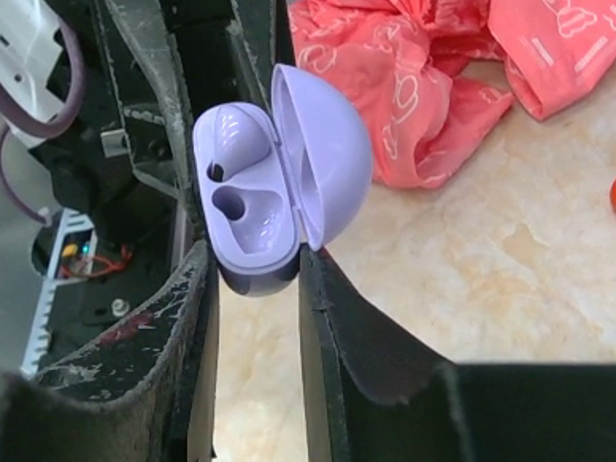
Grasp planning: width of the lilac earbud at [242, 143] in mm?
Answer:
Approx. 14 millimeters
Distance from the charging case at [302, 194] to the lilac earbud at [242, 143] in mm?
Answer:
Approx. 19 millimeters
